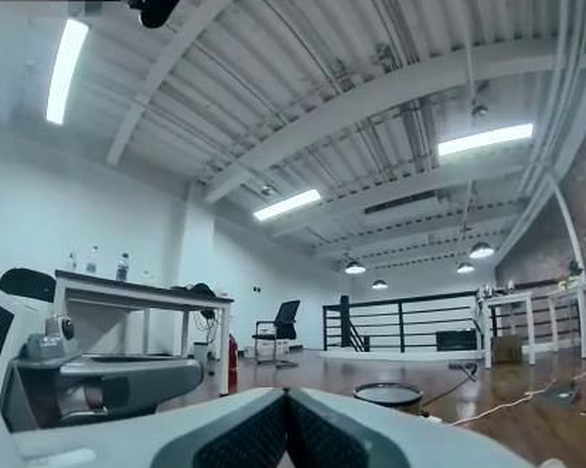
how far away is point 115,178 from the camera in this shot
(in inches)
104.3 in

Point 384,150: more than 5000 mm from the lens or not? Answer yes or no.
no

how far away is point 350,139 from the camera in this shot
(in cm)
298.0 cm

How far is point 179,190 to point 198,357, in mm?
2750 mm

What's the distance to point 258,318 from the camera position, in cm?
411.3 cm

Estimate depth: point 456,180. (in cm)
305.8 cm

